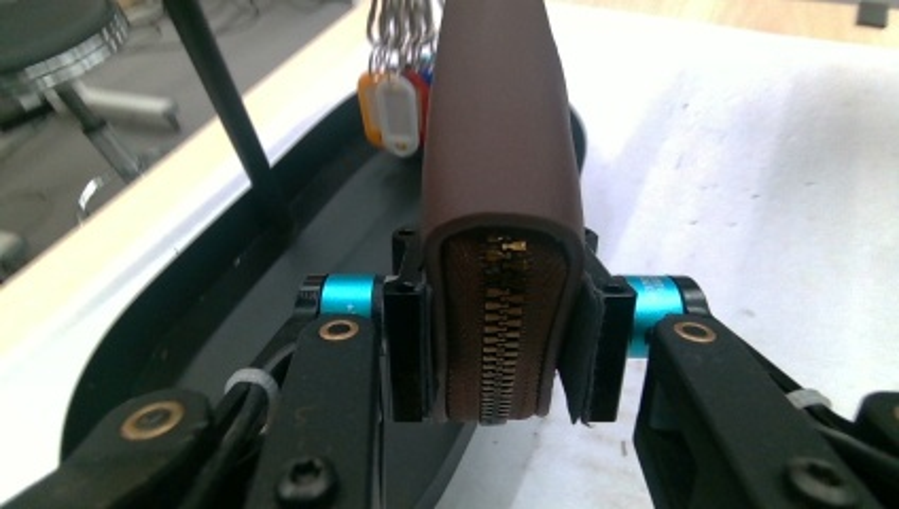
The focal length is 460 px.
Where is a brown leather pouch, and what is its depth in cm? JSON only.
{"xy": [503, 217], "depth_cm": 7.7}
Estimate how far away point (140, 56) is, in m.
1.72
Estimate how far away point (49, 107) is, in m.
1.55
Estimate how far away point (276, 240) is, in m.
0.25
